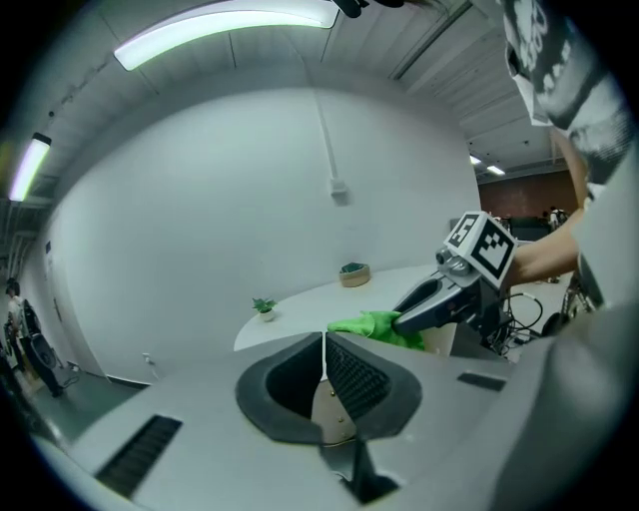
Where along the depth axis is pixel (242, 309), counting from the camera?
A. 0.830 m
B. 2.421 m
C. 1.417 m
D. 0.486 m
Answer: A. 0.830 m
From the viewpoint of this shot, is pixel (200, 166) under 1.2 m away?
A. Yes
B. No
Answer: A. Yes
